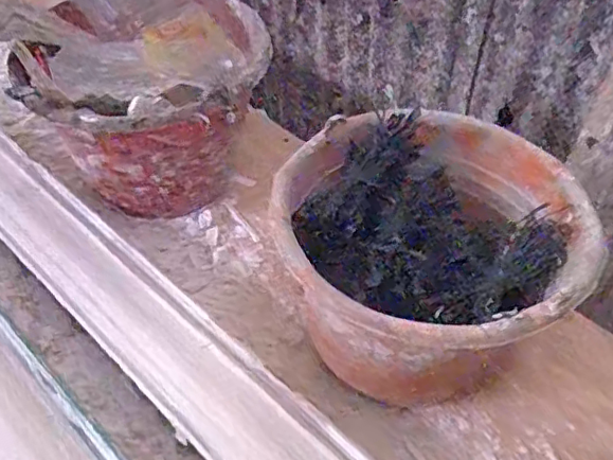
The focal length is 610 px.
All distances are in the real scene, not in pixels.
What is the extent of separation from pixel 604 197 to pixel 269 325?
47.4 centimetres

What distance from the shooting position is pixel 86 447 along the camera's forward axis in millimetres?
534

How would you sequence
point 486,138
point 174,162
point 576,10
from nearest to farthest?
point 486,138
point 174,162
point 576,10

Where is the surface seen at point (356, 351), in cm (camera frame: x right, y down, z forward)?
(4.1, 10.2, 51.3)

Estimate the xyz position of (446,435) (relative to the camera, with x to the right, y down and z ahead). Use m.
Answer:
(0.132, 0.195, 0.585)

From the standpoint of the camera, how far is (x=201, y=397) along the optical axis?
0.55 metres

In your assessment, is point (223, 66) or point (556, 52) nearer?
point (223, 66)

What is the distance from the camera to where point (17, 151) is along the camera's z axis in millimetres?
786

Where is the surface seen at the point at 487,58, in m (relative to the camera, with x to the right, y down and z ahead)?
(0.332, -0.314, 1.135)

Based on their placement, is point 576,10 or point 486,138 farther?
point 576,10

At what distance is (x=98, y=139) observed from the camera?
625 mm

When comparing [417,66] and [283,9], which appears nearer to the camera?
[417,66]

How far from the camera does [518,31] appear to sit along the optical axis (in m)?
1.07

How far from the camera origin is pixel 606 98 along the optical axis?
74.6cm

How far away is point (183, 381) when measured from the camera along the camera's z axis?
0.56 meters

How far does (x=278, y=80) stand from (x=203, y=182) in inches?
31.90

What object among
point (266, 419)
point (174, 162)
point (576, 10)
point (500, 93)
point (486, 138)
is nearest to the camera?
point (266, 419)

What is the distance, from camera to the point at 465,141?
0.61 metres

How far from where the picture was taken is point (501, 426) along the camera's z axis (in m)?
0.60

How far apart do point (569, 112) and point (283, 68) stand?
0.67m

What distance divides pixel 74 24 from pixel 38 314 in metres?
0.33

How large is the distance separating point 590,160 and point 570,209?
0.29 metres
